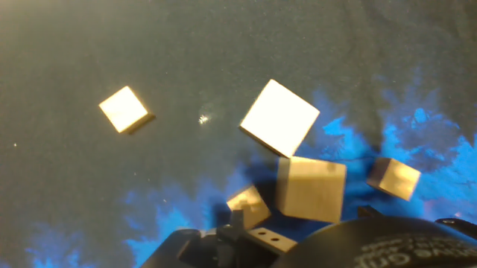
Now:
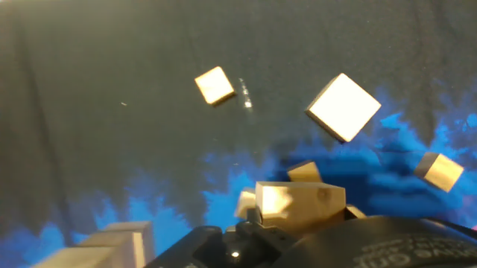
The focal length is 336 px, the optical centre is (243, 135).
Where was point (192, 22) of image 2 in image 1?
[89, 37]
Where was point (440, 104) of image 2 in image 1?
[384, 102]
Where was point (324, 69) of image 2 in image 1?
[253, 77]
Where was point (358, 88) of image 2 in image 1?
[291, 95]
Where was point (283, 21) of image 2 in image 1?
[199, 26]
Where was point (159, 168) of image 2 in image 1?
[68, 220]
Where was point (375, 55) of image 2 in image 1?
[307, 55]
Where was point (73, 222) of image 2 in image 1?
out of view
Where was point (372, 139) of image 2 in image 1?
[316, 150]
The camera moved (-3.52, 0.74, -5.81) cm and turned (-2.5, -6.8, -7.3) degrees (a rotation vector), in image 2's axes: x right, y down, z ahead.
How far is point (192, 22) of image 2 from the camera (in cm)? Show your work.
In image 1: (89, 37)
Lens distortion: small
Corrected for the turn = (89, 37) rotated by (2.5, 6.8, 7.3) degrees = (147, 10)
Parallax in x = 147 - 192 = -45 px
Pixels from centre = 147 - 243 = -96 px
Depth = (focal length × move right - pixels from centre × move ahead) / parallax = (336 × (-3.52) - (-96) × (-5.81)) / (-45) = (-1182.72 - 557.76) / (-45) = -1740.48 / (-45) = 38.7 cm
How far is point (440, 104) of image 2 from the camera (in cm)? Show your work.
In image 1: (384, 102)
Lens distortion: small
Corrected for the turn = (384, 102) rotated by (2.5, 6.8, 7.3) degrees = (439, 107)
Parallax in y = 107 - 104 = 3 px, too small to triangulate
Depth by eye ≈ 37.8 cm
